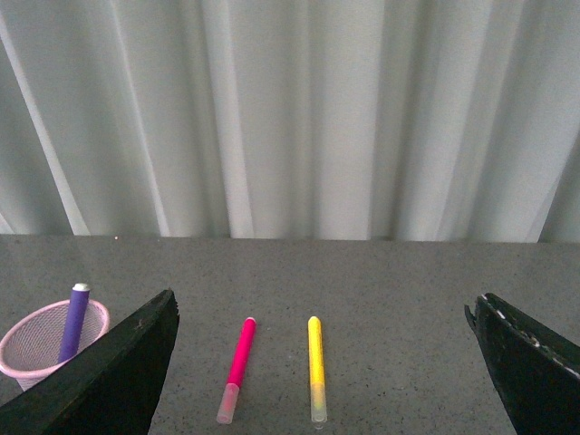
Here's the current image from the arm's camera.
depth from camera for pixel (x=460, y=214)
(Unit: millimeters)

639

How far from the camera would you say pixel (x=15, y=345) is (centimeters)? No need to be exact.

34

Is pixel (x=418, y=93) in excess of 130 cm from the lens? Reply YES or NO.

NO

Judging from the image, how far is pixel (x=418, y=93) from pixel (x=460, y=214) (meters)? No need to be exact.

0.23

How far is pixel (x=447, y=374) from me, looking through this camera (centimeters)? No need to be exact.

39

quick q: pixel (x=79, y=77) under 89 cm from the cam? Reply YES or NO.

YES

